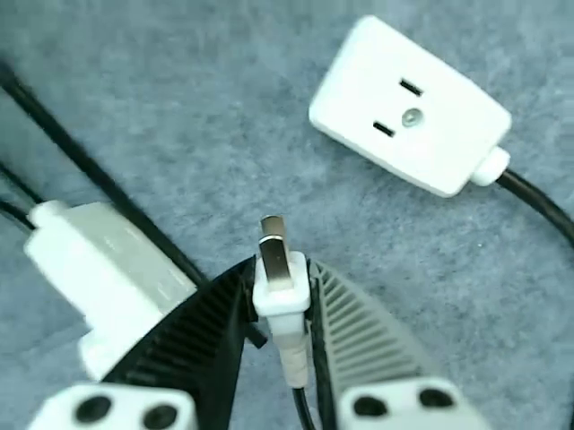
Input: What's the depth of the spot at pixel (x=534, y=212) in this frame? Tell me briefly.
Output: Relative to the camera, the spot at pixel (x=534, y=212) sits at a depth of 14.1 cm.
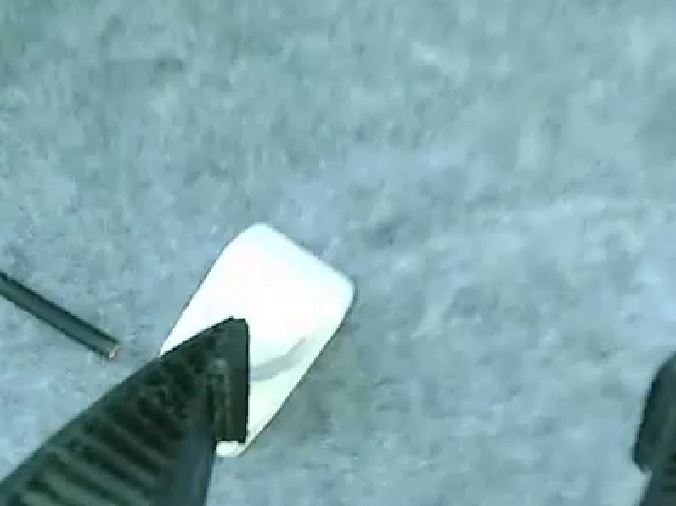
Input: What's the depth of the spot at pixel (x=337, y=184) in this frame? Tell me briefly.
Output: Relative to the camera, the spot at pixel (x=337, y=184) sits at a depth of 17.7 cm.
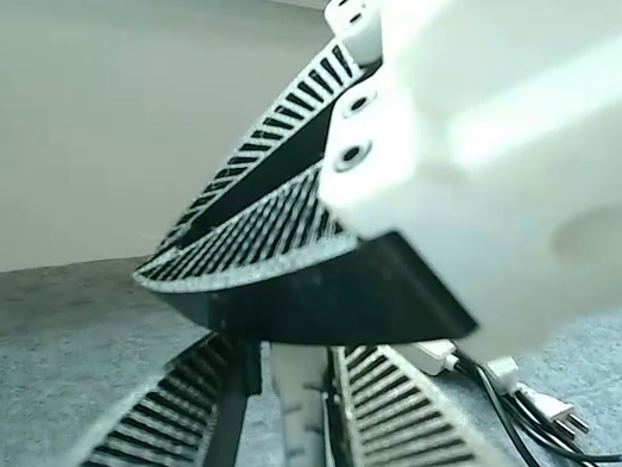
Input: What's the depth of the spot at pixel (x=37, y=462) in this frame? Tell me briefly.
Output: Relative to the camera, the spot at pixel (x=37, y=462) sits at a depth of 28.2 cm.
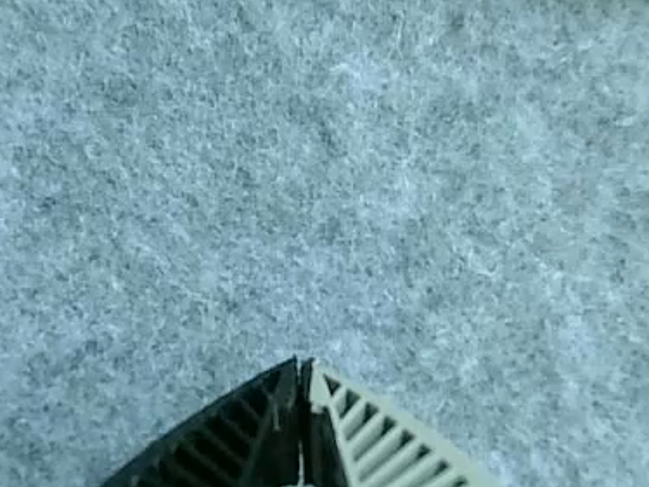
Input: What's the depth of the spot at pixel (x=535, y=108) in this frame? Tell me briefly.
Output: Relative to the camera, the spot at pixel (x=535, y=108) sits at a depth of 13.3 cm.
